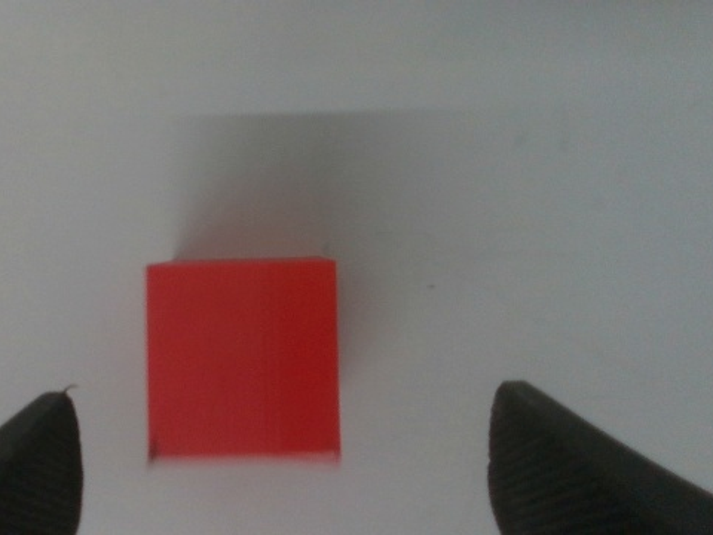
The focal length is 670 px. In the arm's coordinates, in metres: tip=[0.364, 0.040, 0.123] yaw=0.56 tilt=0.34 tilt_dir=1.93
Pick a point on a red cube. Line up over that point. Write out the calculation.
Red cube: pixel (244, 357)
Going straight down, the gripper lands at: (261, 377)
Error right in the image ≈ -0.004 m
Error up in the image ≈ 0.005 m
Image right, in the arm's axes = (cos(yaw), sin(yaw)) = (cos(0.56), sin(0.56)) = (0.847, 0.531)
Image up, in the arm's axes = (-sin(yaw), cos(yaw)) = (-0.531, 0.847)
Move = error right · image right + error up · image up = -0.004 · (0.847, 0.531) + 0.005 · (-0.531, 0.847) = (-0.006, 0.002) m
New position = tip + move = (0.364, 0.040) + (-0.006, 0.002) = (0.358, 0.042) m
Length of the move = √((-0.006)² + 0.002²) = 0.006 m
Lined up already (within 0.02 m)? 0.006 < 0.02, so yes
